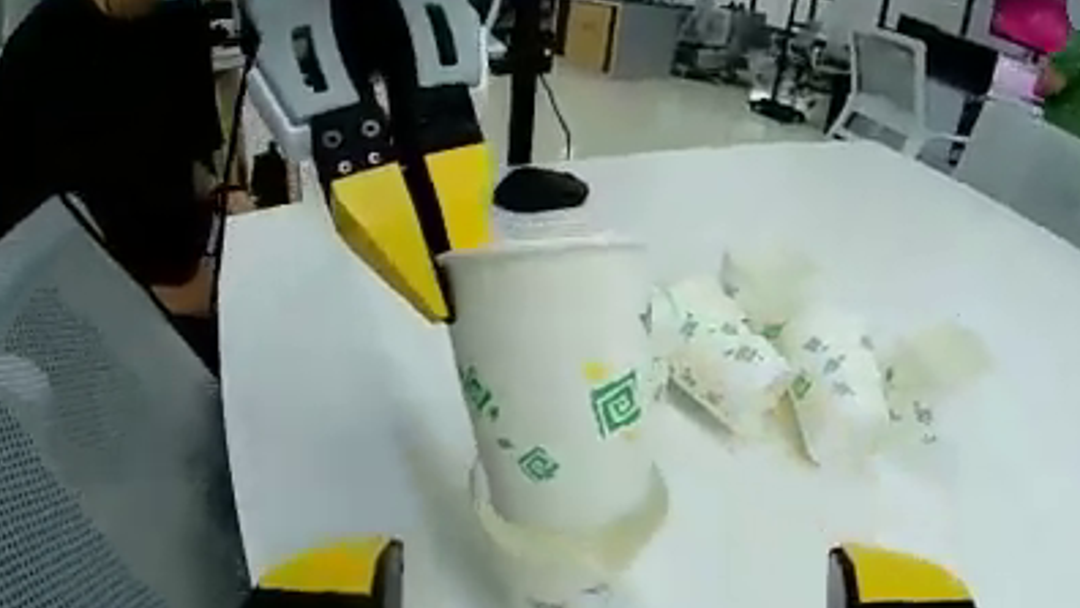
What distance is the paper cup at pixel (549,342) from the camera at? Approx. 6.1 in
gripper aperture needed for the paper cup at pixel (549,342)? Approx. 2.2 in
